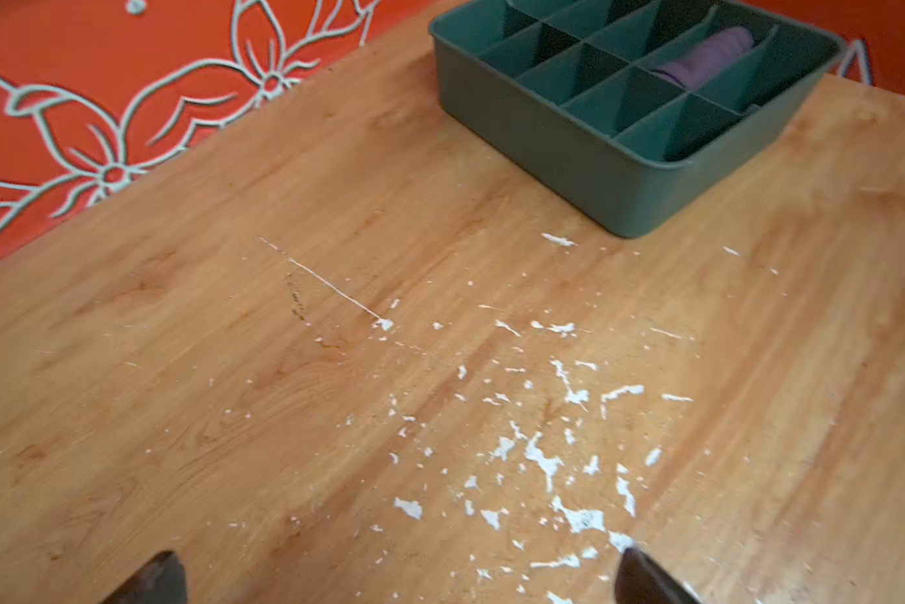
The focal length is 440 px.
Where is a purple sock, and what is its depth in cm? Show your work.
Pixel: (709, 57)
Opposite edges: (673, 80), (751, 34)
Span in pixels = sqrt((751 - 673)^2 + (80 - 34)^2) = 91 px
True span ≈ 8.3 cm
Depth = focal length * true span / span in pixels = 440 * 8.3 / 91 = 40.1 cm
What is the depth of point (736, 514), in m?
0.268
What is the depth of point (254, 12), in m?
0.541
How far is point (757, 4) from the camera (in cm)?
54.8
